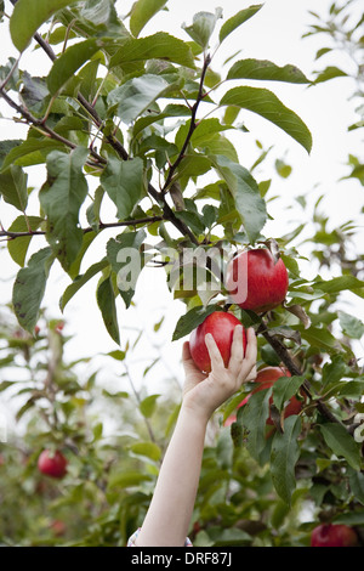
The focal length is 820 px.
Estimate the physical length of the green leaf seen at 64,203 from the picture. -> ~5.1 inches
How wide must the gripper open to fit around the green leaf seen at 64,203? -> ~1.9 inches
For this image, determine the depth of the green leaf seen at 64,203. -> ~36.6 inches
